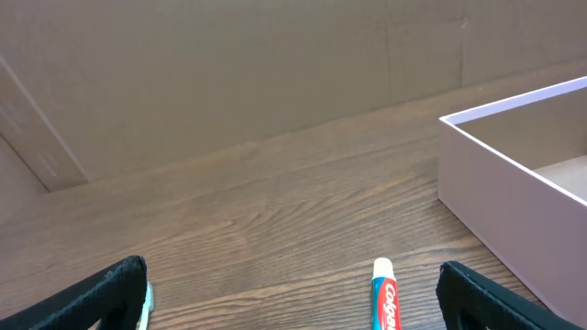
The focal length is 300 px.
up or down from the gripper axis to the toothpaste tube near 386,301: down
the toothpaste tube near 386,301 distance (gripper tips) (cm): 17
